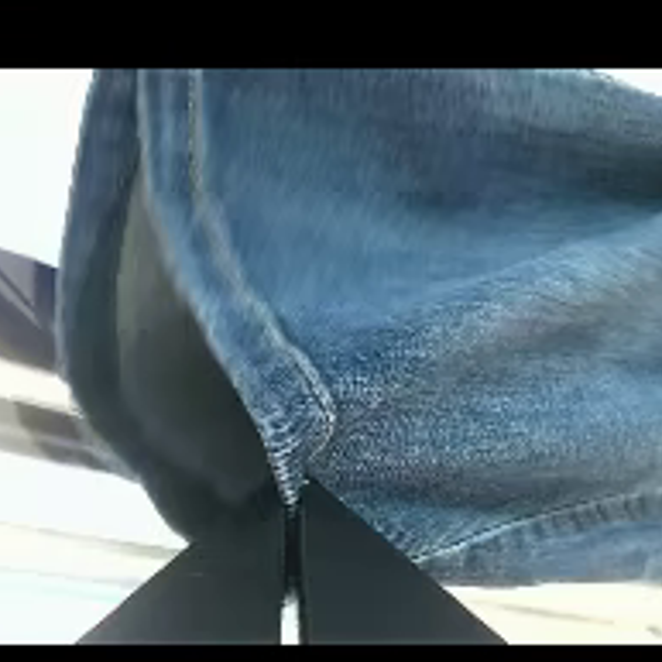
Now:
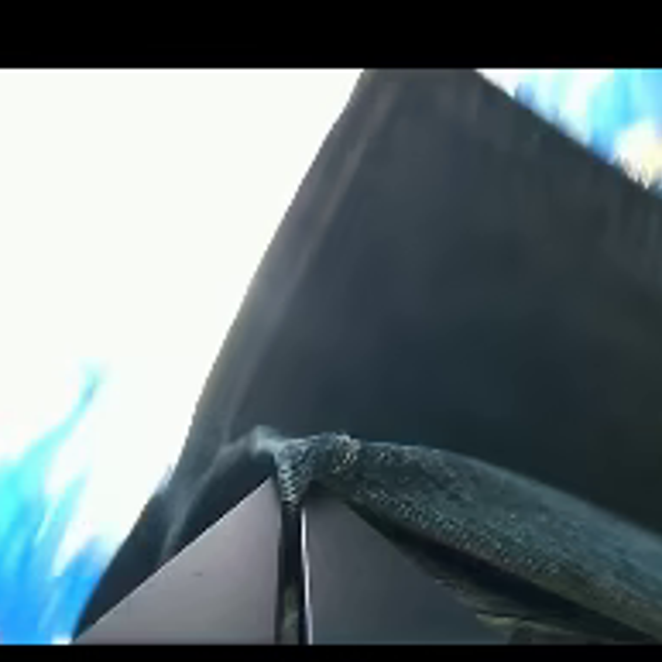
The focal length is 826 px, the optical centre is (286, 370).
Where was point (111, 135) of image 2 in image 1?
out of view
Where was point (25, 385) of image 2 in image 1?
out of view
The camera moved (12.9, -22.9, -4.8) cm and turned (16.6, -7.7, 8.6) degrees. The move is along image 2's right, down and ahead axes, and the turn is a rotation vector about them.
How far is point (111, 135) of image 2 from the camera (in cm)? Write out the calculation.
Match in image 1: out of view, so can't triangulate
Depth by eye ≈ 34.8 cm
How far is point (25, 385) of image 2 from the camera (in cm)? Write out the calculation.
Match in image 1: out of view, so can't triangulate
Depth by eye ≈ 33.5 cm
